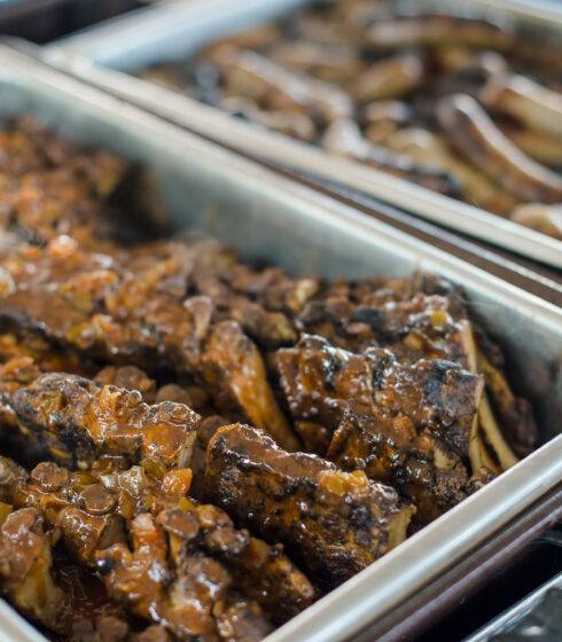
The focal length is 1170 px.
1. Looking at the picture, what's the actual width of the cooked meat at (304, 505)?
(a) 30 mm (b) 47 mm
(b) 47 mm
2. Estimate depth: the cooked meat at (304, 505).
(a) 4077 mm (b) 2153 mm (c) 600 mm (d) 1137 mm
(c) 600 mm
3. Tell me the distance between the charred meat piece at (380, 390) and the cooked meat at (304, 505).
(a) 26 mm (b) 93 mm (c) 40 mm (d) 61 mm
(b) 93 mm
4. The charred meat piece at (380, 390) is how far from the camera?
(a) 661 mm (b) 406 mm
(a) 661 mm
